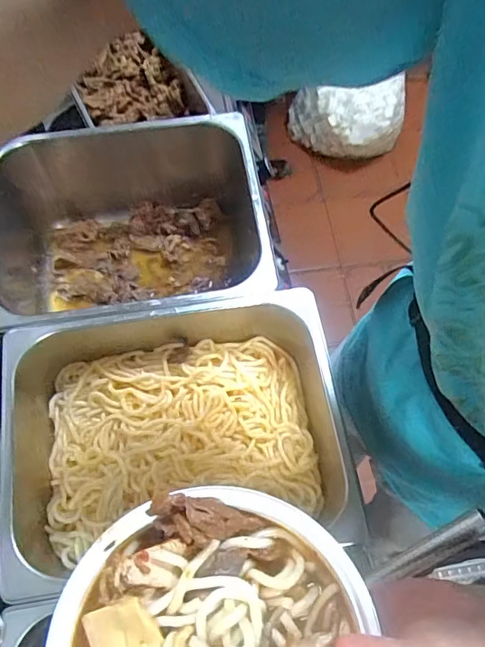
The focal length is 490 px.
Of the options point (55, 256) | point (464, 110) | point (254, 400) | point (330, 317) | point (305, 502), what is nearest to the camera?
point (464, 110)

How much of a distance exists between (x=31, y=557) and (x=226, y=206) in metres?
0.52

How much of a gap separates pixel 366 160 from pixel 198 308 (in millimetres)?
1598

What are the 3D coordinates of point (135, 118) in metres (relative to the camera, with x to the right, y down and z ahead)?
(-0.164, -0.306, 0.788)

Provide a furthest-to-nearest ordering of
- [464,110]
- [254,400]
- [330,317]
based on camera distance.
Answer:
[330,317], [254,400], [464,110]

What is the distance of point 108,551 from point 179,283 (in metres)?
0.47

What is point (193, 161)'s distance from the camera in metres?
0.70

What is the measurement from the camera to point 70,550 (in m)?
0.45

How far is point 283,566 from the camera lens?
26.2 centimetres

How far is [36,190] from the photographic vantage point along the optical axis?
702mm

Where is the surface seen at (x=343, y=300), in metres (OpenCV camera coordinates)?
(0.351, -0.070, 1.748)

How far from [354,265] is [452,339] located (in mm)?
1446

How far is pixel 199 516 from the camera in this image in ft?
0.83

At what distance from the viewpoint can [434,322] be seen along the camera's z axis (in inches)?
14.02

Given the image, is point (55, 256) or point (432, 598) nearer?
point (432, 598)

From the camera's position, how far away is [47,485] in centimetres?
49.9

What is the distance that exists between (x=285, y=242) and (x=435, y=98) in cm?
153.8

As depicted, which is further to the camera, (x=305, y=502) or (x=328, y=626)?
(x=305, y=502)

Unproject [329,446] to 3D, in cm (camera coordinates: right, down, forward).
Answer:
(9.3, 13.4, 51.6)

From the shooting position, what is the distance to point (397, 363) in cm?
46.6

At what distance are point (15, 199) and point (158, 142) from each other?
21.9 cm

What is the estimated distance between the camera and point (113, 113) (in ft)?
2.57

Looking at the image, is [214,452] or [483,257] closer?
[483,257]
